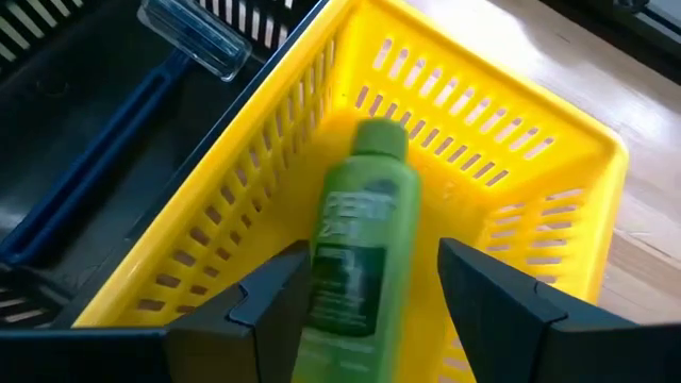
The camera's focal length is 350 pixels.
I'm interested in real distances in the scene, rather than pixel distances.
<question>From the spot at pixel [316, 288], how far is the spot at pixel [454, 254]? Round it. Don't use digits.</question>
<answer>Four centimetres</answer>
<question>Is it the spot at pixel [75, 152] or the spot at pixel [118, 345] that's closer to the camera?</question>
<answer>The spot at pixel [118, 345]</answer>
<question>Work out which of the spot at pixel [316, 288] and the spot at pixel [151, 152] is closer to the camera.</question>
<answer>The spot at pixel [316, 288]</answer>
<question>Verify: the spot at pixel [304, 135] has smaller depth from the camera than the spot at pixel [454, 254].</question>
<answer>No</answer>
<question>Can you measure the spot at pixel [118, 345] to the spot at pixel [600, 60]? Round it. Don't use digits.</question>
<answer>Twenty-six centimetres</answer>
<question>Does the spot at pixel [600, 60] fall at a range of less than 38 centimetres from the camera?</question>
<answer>Yes</answer>
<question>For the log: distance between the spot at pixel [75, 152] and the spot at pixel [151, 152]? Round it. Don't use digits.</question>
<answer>Three centimetres</answer>
